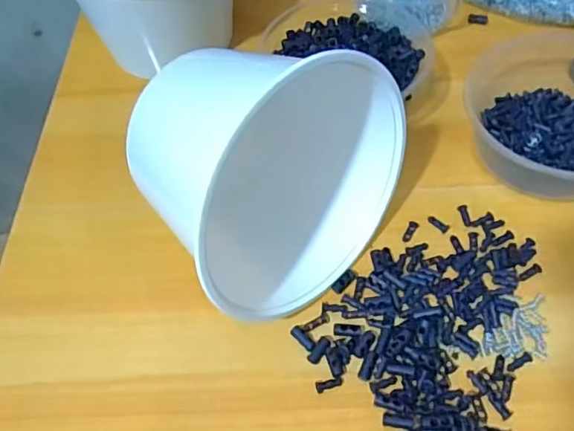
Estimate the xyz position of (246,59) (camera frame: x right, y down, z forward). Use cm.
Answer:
(-2.7, -10.3, 35.7)

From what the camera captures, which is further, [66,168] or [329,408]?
[66,168]

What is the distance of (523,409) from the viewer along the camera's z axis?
329 millimetres

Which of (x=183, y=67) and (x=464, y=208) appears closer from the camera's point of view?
(x=183, y=67)

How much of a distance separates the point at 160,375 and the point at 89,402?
0.048 m

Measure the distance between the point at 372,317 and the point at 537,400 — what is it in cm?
11.1

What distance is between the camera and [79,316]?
389 millimetres

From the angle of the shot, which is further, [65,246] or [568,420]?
[65,246]

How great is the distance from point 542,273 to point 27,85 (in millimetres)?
668

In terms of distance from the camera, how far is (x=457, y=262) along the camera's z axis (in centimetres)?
38.5

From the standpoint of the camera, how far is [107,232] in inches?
17.04

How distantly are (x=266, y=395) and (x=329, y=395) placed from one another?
0.040 m

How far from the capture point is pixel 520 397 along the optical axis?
1.093 ft

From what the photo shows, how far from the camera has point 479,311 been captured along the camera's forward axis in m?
0.363

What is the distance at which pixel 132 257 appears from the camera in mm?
420

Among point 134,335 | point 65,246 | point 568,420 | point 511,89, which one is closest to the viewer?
point 568,420

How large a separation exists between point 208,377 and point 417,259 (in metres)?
0.166

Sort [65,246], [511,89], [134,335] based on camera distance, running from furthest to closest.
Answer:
[511,89], [65,246], [134,335]

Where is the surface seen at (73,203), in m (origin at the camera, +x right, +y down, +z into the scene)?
(-0.175, -0.010, 0.446)

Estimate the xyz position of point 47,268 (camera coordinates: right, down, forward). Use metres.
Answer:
(-0.182, 0.040, 0.412)

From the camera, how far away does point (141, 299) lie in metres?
0.399

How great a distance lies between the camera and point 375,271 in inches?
15.02

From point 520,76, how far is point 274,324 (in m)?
0.317
